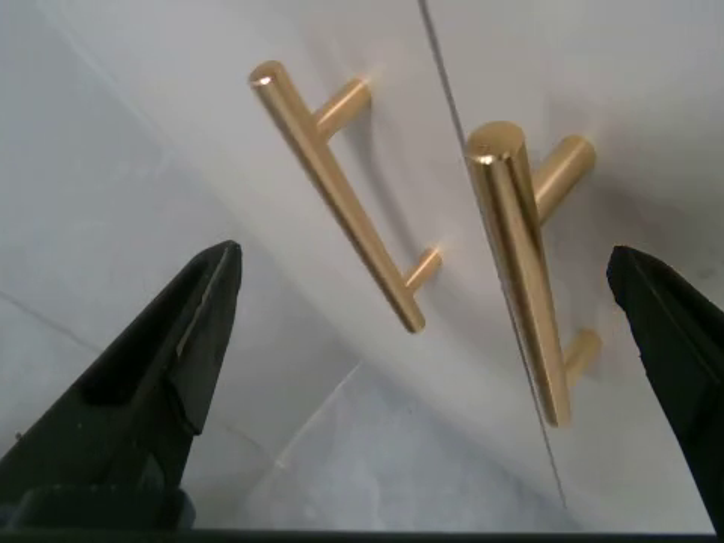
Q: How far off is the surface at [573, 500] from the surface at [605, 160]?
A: 49.7 cm.
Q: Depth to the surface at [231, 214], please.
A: 61.7 cm.
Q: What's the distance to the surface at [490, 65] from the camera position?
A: 15.8 cm.
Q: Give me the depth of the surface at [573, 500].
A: 52.7 cm.
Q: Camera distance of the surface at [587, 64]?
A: 13.3 cm.
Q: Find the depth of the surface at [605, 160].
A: 15.3 cm.
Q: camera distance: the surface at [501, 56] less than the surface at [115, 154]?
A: Yes.
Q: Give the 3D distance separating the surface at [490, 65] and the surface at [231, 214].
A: 50.2 cm.
